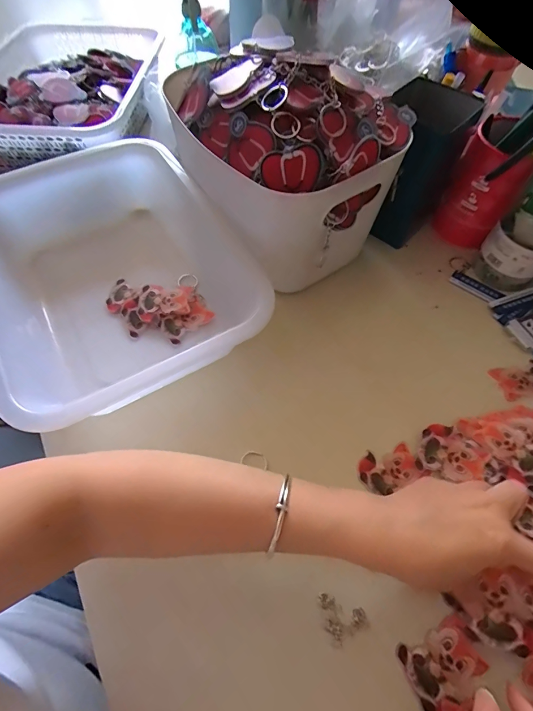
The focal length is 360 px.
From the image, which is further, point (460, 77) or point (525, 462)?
point (460, 77)

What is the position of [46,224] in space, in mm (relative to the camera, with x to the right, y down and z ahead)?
(-307, -183, 498)

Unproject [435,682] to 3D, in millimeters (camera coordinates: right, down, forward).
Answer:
(122, 236, 257)

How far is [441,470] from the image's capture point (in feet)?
1.07

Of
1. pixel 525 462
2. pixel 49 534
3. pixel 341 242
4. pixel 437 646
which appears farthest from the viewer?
pixel 341 242

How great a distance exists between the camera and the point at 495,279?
17.11 inches

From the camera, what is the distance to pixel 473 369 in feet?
1.51

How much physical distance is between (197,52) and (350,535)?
0.73 metres

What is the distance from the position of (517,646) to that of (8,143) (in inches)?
29.96

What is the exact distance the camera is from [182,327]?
1.317 ft

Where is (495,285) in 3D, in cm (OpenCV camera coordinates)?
(28.3, -8.7, 44.2)

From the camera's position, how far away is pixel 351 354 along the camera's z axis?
46.5cm

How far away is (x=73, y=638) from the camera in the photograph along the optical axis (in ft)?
1.14

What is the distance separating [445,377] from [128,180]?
1.689 ft

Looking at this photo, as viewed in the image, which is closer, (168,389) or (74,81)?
(168,389)

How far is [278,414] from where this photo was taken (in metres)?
0.46

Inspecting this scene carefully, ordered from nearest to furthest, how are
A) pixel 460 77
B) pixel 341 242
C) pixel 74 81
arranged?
pixel 341 242 → pixel 460 77 → pixel 74 81

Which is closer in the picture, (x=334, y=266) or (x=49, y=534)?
(x=49, y=534)

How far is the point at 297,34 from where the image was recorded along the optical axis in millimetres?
518

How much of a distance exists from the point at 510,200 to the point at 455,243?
7.6 cm

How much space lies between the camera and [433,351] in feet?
1.53

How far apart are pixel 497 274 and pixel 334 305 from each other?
0.20 metres

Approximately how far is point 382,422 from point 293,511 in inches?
11.61
